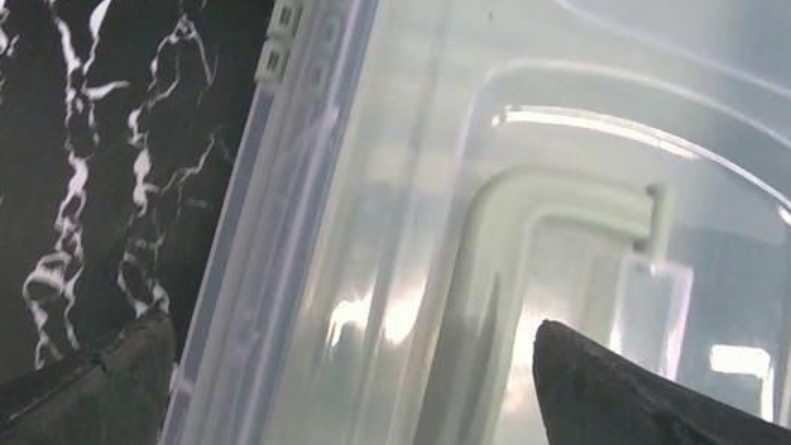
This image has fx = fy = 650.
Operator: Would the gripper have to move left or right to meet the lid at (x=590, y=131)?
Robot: right
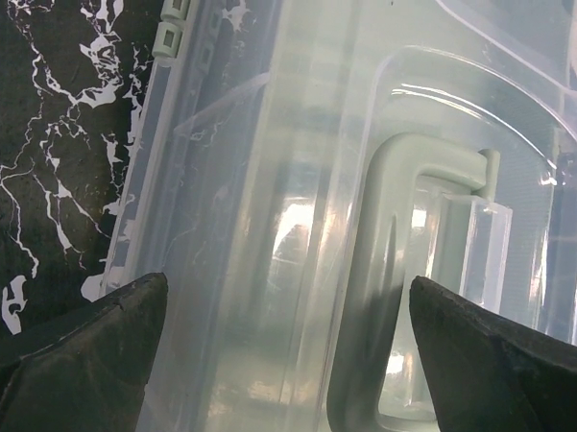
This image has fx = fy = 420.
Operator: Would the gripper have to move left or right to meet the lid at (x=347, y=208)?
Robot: right
